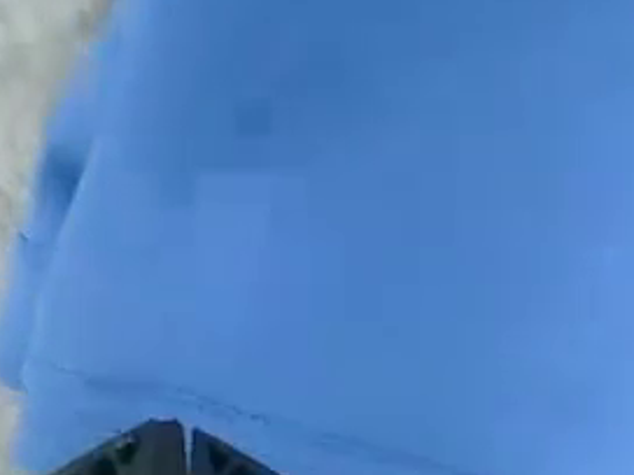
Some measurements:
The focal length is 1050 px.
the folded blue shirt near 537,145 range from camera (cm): 17.1
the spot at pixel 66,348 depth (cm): 17.8
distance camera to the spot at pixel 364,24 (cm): 16.6
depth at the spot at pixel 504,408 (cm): 17.9
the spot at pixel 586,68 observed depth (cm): 16.8
